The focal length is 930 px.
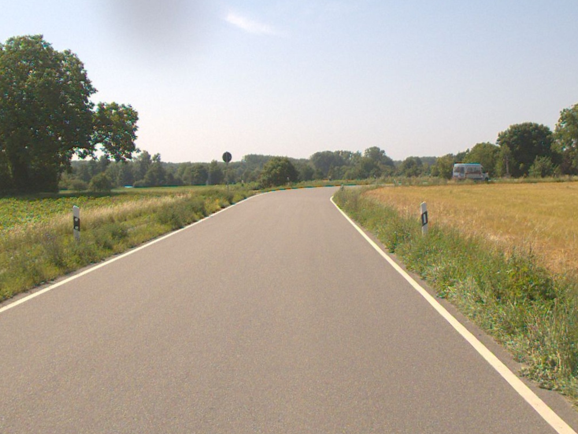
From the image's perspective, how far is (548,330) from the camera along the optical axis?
8.14 m

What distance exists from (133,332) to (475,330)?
3517 mm

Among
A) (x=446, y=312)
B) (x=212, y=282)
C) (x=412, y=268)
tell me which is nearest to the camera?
(x=446, y=312)

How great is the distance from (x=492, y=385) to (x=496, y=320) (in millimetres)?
2449

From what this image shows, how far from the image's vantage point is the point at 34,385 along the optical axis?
7.39 metres

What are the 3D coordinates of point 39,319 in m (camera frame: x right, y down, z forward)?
(-2.85, 1.11, 10.82)

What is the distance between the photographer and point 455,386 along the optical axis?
23.3 feet

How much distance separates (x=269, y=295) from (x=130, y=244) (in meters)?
9.54

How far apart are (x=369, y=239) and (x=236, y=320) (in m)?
13.7

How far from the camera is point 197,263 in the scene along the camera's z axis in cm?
1741

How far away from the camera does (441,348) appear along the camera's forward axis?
8.70 meters

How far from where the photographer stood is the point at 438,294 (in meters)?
12.6

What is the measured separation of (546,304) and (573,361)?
1.82m

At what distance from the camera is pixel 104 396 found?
6.81 m

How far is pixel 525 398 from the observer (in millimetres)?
6604

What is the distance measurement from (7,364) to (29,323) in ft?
8.03

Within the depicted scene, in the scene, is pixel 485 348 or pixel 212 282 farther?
pixel 212 282

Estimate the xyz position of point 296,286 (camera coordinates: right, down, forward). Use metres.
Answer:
(0.10, 0.95, 13.49)

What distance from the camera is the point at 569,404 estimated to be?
6528 millimetres

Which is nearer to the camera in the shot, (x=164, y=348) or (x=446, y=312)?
(x=164, y=348)

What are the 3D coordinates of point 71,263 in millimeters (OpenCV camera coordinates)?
(-3796, 773, 16487)

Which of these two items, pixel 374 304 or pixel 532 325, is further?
pixel 374 304

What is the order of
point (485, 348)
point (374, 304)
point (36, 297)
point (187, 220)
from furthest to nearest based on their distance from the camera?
point (187, 220) > point (36, 297) > point (374, 304) > point (485, 348)
